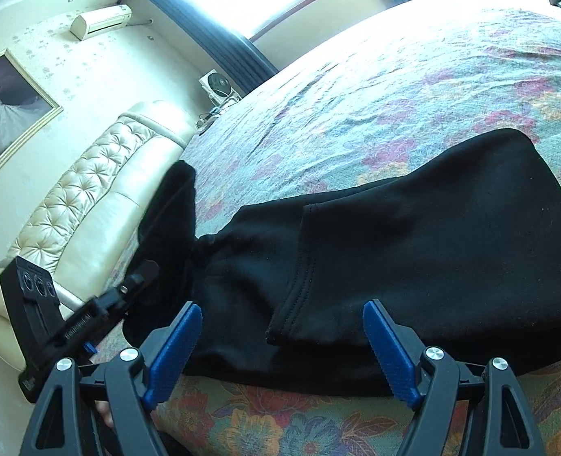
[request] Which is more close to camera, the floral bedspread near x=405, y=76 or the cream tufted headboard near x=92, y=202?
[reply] The floral bedspread.
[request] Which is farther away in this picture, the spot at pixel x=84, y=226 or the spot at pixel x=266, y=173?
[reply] The spot at pixel x=84, y=226.
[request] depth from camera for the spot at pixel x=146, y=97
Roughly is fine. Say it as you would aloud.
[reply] One hundred eighty-eight centimetres.
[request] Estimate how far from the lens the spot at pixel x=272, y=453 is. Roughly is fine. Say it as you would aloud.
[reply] Fourteen centimetres.
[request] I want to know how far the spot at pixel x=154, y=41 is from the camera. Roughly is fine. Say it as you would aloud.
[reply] Two hundred fourteen centimetres.
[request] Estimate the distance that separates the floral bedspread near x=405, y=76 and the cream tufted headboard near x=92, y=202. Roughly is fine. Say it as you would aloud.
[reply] One hundred forty-five centimetres.
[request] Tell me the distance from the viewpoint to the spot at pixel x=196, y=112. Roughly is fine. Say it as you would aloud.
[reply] Two hundred thirty-three centimetres.
